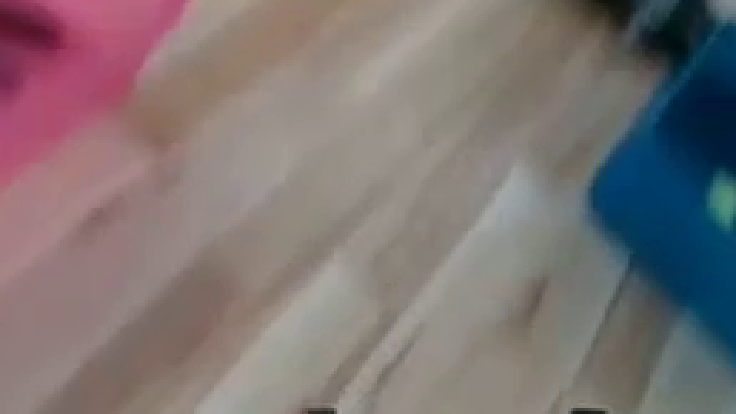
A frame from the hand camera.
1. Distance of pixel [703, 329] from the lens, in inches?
About 22 inches
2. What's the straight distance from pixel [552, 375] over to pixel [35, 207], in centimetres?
About 26 centimetres
